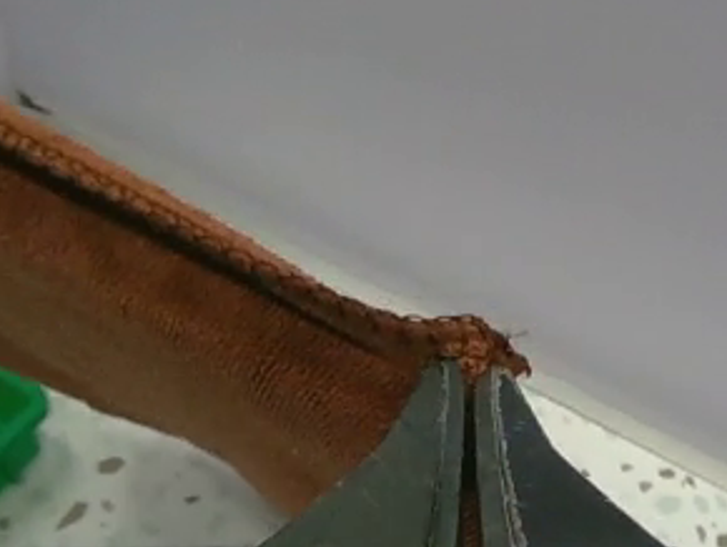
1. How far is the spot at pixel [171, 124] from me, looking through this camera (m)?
0.936
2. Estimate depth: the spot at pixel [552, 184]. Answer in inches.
28.1
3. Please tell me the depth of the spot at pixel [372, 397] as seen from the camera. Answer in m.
0.166
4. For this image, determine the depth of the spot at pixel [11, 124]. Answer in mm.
178
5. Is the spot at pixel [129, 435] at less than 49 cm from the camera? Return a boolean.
False
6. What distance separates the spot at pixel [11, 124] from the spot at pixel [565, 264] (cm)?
61.7
